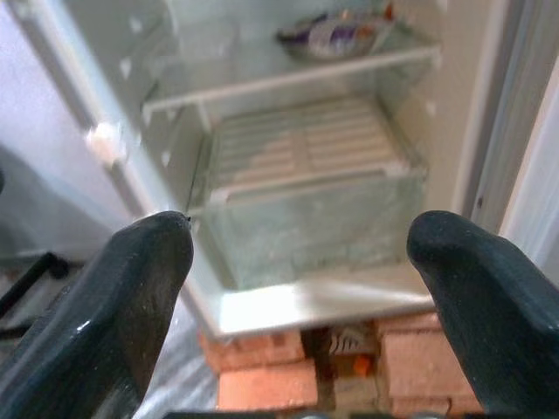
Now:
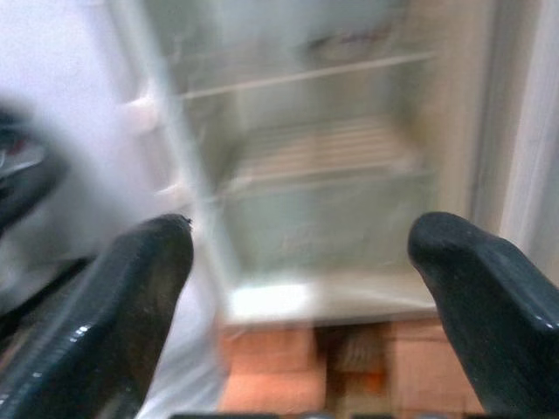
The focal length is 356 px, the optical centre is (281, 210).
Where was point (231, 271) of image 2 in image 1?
[217, 281]
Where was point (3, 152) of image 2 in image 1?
out of view
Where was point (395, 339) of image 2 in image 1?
[385, 335]
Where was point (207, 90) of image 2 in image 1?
[173, 104]
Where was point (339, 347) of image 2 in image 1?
[329, 336]
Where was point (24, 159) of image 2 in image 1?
out of view
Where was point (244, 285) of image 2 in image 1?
[231, 291]
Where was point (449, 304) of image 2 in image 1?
on the gripper
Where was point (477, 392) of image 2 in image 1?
on the gripper
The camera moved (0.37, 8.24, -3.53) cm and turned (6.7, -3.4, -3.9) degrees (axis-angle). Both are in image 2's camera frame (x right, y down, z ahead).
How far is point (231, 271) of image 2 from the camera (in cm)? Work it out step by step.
In image 1: (217, 281)
Lens distortion: small
Corrected for the turn = (217, 281) rotated by (-6.7, 3.4, 3.9) degrees = (231, 321)
Parallax in y = 321 - 271 = 50 px
Pixels from centre = 321 - 210 = 111 px
Depth = (focal length × move down - pixels from centre × move ahead) / parallax = (356 × 8.24 - 111 × (-3.53)) / 50 = (2933.44 - (-391.83)) / 50 = 3325.27 / 50 = 66.5 cm
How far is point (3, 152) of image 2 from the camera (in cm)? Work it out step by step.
In image 1: out of view, so can't triangulate
Depth by eye ≈ 83.0 cm
